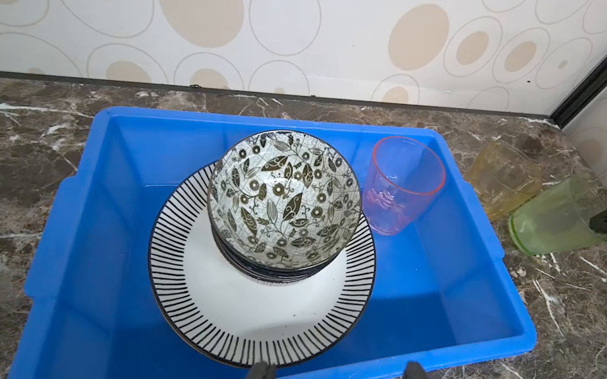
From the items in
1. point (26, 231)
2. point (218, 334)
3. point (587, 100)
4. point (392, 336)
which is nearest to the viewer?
point (218, 334)

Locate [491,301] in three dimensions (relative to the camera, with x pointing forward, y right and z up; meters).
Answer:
(0.267, 0.180, -0.101)

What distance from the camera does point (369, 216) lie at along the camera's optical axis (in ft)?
1.17

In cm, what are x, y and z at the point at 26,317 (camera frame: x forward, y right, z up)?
(28.3, -23.5, -10.4)

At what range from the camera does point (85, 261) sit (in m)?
0.24

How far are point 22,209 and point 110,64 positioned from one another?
236 millimetres

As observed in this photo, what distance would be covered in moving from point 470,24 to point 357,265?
1.485ft

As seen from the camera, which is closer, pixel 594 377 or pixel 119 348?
pixel 119 348

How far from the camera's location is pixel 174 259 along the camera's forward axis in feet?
0.90

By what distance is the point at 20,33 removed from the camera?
0.44 metres

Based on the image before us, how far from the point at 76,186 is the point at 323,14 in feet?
1.25

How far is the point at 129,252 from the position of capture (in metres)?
0.32

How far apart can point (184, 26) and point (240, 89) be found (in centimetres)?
11.2

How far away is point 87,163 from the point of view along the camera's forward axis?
0.27 meters

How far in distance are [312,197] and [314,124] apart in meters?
0.09

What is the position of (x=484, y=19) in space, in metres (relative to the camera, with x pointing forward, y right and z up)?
(0.499, 0.307, 0.268)

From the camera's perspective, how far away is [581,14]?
1.676ft

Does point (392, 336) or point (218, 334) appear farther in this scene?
point (392, 336)

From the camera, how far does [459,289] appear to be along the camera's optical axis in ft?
1.01

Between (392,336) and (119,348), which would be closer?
(119,348)

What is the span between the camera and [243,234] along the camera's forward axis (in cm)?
25.8

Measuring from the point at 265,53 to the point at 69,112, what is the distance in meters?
0.27

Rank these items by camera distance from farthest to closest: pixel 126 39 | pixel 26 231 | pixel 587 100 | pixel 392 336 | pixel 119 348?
pixel 587 100, pixel 126 39, pixel 26 231, pixel 392 336, pixel 119 348
